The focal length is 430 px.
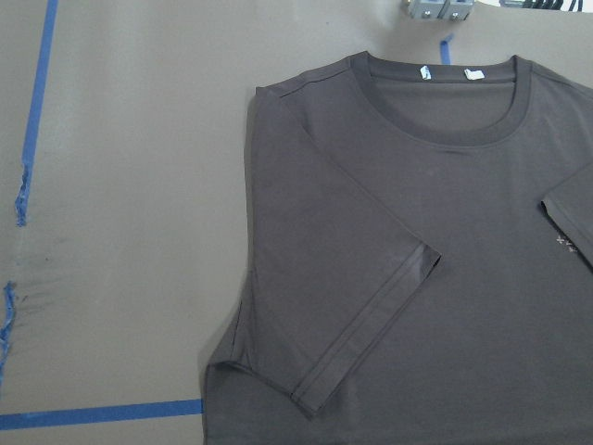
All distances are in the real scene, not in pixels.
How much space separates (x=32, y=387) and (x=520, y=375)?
1.219 feet

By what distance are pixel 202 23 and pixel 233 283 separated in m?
0.271

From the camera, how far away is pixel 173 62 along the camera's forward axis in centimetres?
41.7

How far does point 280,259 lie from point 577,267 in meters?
0.270

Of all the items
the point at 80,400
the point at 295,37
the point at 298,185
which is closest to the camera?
the point at 80,400

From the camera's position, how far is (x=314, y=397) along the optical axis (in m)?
0.323

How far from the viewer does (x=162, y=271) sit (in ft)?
1.133

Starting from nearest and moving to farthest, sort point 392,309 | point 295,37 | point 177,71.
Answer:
1. point 392,309
2. point 177,71
3. point 295,37

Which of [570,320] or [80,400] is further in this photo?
[570,320]

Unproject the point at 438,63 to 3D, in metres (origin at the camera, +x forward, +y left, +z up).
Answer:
(0.457, -0.150, 0.171)

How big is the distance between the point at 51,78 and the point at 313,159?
25.3 cm

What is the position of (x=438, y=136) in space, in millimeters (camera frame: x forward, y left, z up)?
(423, -139, 87)

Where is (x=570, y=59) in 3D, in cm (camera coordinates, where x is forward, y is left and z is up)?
(48.3, -30.8, 18.6)

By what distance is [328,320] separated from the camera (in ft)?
1.131

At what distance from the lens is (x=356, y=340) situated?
0.342 meters

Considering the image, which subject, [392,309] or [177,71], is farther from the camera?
[177,71]

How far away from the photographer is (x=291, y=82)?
42.6 cm

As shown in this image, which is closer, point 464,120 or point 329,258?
point 329,258

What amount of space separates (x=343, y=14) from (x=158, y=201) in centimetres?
28.4

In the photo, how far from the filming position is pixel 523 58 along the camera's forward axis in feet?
1.551

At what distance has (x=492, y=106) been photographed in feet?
1.467

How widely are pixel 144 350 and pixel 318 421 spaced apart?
140 millimetres

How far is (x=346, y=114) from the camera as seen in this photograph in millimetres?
420
